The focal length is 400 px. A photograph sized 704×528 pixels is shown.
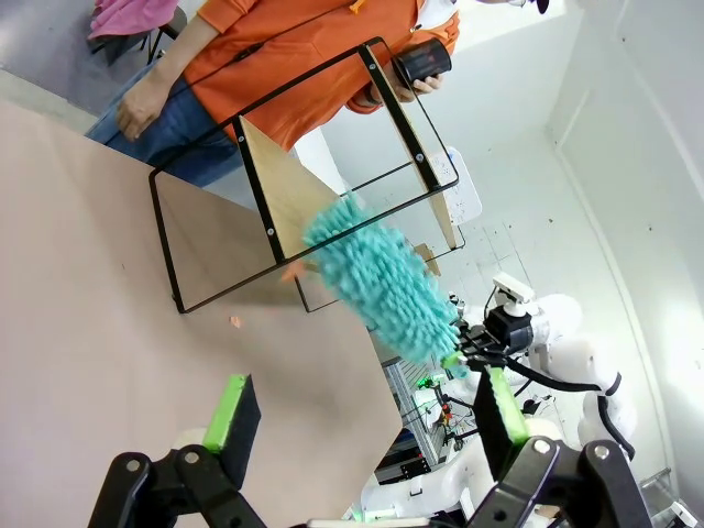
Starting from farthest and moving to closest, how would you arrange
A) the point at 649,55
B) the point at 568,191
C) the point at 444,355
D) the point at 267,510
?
the point at 568,191
the point at 649,55
the point at 444,355
the point at 267,510

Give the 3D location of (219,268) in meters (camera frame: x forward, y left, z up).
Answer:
(0.586, 0.202, 0.001)

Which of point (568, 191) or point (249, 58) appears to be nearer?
point (249, 58)

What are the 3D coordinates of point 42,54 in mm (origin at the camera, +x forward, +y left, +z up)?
(1267, 1474, 1025)

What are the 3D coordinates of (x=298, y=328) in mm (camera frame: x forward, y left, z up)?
(765, 104, -114)

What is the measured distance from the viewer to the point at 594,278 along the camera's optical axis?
3390 mm

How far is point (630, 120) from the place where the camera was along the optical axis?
200.9 centimetres

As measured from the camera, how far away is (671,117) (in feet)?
5.148

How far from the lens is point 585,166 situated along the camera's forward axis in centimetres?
304.7

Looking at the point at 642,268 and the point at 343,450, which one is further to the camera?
the point at 642,268

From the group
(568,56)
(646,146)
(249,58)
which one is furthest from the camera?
(568,56)

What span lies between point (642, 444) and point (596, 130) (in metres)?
3.104

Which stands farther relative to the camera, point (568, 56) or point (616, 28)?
point (568, 56)

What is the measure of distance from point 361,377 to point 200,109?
2.327 ft

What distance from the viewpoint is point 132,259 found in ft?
1.352

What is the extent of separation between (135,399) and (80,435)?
0.264 ft

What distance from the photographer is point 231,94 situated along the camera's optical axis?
0.646 meters

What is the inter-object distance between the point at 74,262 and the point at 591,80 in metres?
3.034

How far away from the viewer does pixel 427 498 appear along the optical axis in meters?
0.880

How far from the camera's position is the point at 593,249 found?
3.415 m

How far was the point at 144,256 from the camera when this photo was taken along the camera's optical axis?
43.4 centimetres

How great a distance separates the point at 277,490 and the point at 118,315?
1.008 ft

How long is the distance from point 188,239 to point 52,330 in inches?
11.19
